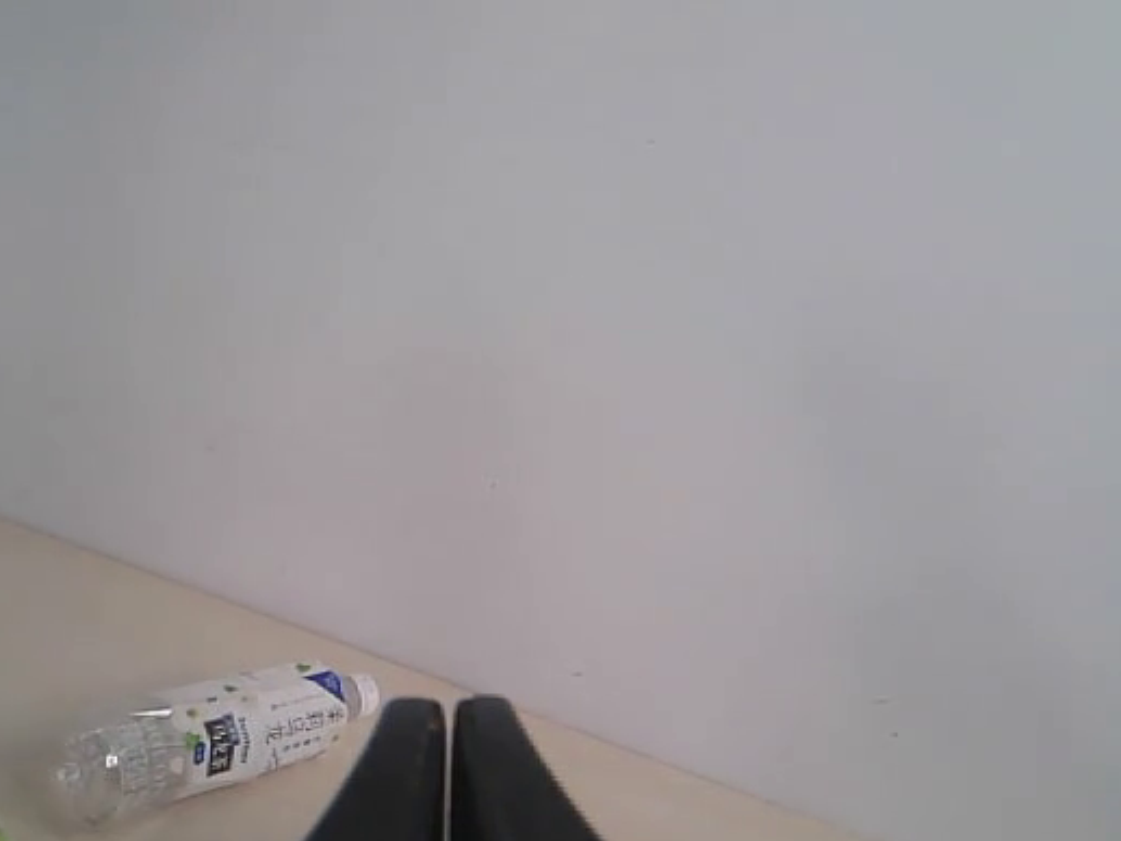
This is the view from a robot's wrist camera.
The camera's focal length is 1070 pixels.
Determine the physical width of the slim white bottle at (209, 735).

roughly 61 mm

